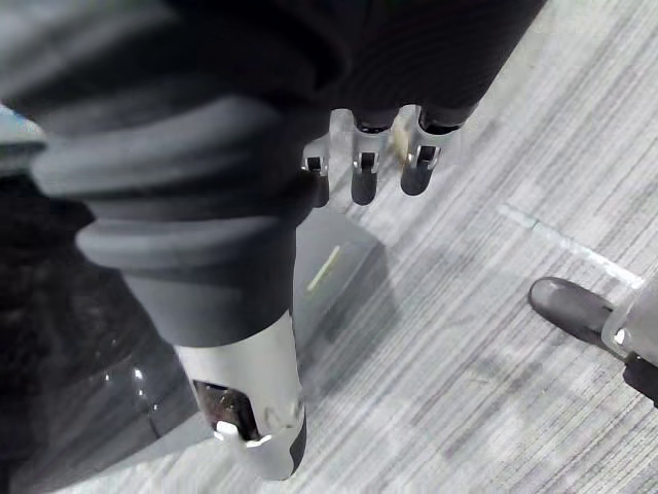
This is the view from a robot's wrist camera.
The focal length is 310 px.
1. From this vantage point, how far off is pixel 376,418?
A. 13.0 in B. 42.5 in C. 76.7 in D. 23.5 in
D. 23.5 in
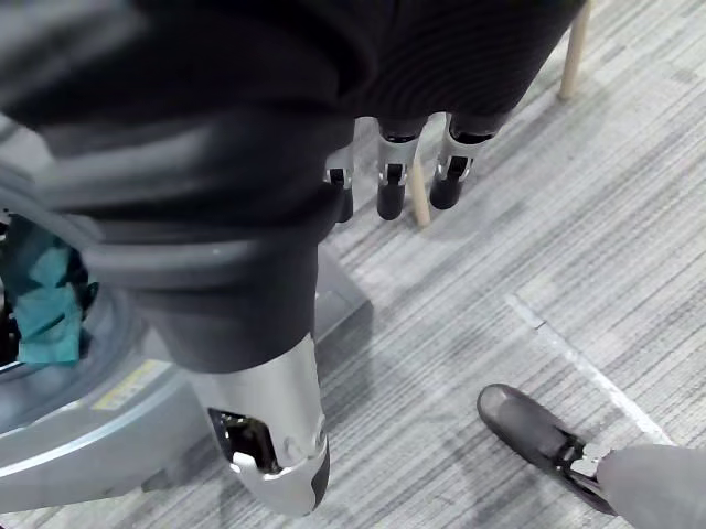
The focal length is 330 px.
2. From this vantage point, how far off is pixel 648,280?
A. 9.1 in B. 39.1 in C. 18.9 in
C. 18.9 in
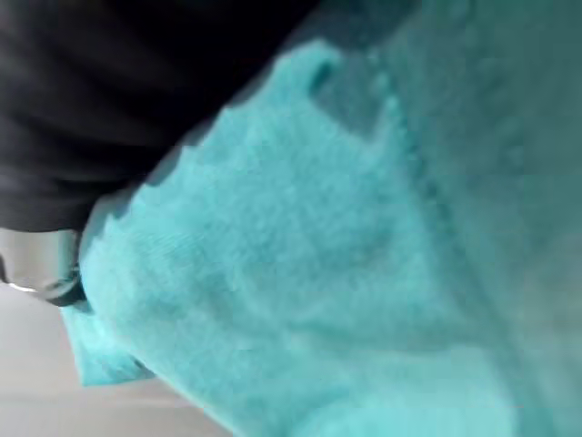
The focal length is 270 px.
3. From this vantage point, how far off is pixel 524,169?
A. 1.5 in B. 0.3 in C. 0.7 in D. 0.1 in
A. 1.5 in
